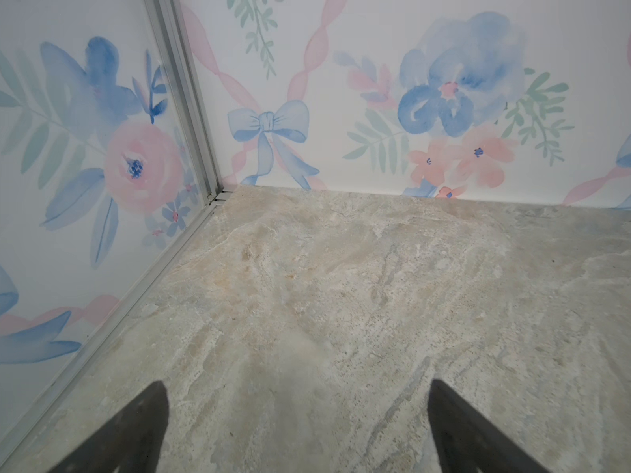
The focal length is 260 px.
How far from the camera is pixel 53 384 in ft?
0.832

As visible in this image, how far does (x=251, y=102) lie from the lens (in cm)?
43.4

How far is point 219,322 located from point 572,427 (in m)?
0.293

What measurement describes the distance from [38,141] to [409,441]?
1.334 feet

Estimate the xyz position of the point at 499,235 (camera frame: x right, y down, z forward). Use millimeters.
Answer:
(237, 0, 363)

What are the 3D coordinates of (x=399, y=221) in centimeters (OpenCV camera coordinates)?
(11.9, -1.9, 39.2)

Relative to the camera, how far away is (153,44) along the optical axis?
0.370m

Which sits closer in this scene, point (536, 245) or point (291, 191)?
point (536, 245)

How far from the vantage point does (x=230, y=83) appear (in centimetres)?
42.3

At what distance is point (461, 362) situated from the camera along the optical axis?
0.235m

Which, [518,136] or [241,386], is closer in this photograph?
[241,386]

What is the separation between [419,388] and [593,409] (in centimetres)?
12.2

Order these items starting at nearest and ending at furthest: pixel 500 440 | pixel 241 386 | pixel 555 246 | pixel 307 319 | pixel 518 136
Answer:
pixel 500 440 → pixel 241 386 → pixel 307 319 → pixel 555 246 → pixel 518 136

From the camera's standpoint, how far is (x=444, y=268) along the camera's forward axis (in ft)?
1.050

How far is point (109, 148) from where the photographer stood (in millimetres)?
313

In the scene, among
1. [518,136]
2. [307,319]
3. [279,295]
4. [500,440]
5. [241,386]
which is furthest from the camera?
[518,136]

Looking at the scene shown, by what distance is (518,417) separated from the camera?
20.3 cm

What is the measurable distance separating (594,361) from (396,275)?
6.64 inches

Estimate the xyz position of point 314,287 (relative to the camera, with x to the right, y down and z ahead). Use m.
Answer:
(-0.003, 0.055, 0.300)

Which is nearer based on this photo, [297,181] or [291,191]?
[291,191]

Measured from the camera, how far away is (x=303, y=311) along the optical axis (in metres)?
0.275

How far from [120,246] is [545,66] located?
1.941 ft

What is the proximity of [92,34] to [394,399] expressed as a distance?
463 mm
